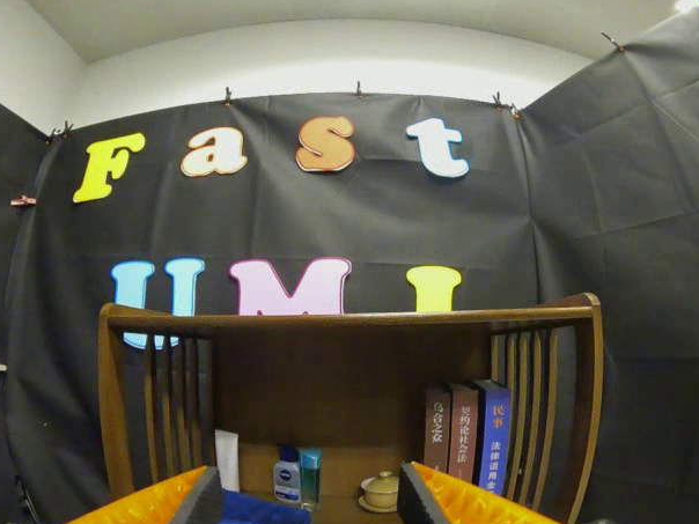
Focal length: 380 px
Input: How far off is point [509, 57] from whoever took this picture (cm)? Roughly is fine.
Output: approx. 176 cm
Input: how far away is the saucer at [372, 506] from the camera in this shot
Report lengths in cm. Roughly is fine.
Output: approx. 50 cm
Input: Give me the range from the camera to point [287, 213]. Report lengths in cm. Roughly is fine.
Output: approx. 120 cm
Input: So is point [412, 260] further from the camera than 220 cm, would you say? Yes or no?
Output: no
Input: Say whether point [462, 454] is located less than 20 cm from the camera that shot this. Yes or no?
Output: no
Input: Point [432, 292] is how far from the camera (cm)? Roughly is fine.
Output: approx. 111 cm
